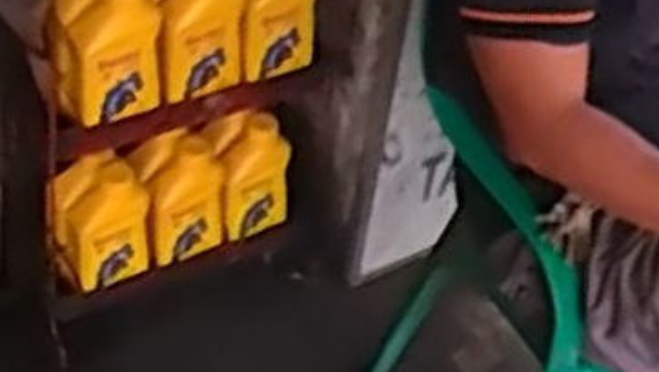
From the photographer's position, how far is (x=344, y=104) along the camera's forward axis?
1.84 m

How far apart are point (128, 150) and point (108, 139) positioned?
10.4cm

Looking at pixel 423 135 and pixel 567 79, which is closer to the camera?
pixel 567 79

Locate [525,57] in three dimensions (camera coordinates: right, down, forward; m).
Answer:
(0.185, -0.121, 1.215)

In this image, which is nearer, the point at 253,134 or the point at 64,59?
the point at 64,59

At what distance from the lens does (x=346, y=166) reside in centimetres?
189.8

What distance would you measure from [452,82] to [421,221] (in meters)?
0.62

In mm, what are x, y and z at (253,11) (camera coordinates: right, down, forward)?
(-94, -217, 1624)

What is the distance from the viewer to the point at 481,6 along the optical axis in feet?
4.02

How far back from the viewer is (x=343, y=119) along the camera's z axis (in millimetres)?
1851

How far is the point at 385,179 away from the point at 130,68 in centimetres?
47.7

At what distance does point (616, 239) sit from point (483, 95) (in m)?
0.20

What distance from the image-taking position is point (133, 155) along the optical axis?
1772mm

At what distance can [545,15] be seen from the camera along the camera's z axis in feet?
4.06

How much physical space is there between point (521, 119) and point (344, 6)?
53.0cm

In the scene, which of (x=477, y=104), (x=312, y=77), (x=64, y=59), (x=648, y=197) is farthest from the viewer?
(x=312, y=77)

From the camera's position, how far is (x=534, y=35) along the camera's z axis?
1.24 metres

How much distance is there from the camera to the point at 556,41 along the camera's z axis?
48.76 inches

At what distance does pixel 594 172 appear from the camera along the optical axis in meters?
1.23

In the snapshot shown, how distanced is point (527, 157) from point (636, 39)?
0.16 meters

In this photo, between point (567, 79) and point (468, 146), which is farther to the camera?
point (468, 146)

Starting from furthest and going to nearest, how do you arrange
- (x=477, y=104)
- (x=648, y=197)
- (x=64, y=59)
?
(x=64, y=59) → (x=477, y=104) → (x=648, y=197)

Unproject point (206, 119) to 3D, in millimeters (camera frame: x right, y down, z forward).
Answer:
(-165, -89, 1749)
